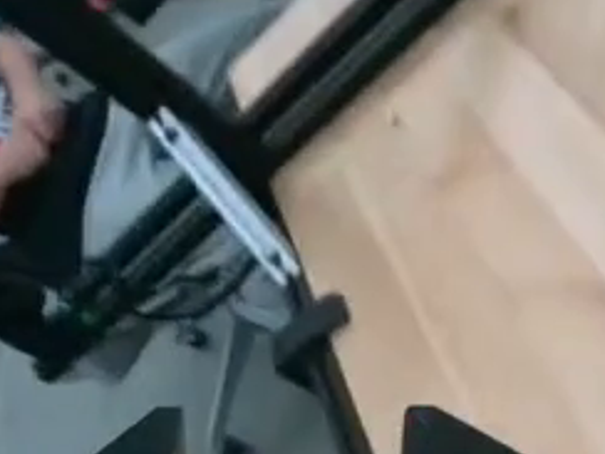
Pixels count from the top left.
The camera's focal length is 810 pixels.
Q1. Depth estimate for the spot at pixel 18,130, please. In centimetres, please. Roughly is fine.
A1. Estimated at 136 cm.

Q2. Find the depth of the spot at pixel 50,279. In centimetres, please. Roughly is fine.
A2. Looks like 72 cm.

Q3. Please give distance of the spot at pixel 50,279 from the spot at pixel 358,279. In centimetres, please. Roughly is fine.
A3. Approximately 34 cm.

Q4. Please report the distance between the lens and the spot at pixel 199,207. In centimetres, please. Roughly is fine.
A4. I'd estimate 66 cm.

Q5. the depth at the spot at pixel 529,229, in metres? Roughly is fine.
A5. The camera is 0.44 m from the spot at pixel 529,229.

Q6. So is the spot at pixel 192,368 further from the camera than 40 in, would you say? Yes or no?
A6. yes

